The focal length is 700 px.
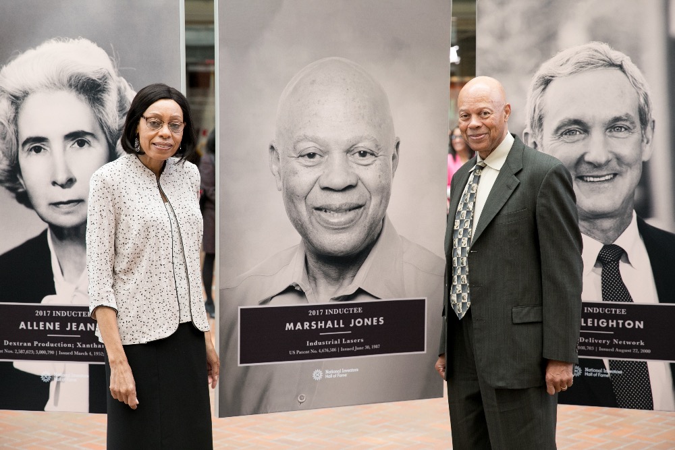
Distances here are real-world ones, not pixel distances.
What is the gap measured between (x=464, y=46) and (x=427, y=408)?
8.93 meters

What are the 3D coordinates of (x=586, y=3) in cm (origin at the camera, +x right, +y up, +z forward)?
(136, 121, 385)

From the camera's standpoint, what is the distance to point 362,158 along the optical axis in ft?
12.3

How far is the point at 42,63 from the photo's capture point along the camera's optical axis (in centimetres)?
360

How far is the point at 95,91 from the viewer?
11.9ft

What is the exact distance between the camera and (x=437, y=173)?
155 inches

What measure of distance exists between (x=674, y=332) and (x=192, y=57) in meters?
10.9

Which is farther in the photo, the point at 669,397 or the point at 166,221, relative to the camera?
the point at 669,397

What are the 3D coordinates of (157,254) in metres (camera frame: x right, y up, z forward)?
(-0.63, -0.10, 2.46)

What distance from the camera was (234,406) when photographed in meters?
3.65

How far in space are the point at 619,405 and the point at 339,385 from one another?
1.57 m

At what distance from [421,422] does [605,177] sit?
2083 mm

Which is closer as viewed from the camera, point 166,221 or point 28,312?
point 166,221

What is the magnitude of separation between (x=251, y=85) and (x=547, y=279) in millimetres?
1770

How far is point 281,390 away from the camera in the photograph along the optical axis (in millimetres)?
3727

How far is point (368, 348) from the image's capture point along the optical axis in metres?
3.85

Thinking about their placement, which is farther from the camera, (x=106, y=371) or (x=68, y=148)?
(x=68, y=148)

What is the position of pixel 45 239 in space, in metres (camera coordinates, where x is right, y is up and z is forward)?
(-1.53, -0.07, 3.70)

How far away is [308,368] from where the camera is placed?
376cm

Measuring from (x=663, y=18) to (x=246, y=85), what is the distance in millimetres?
2252

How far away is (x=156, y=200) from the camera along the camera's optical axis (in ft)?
8.21
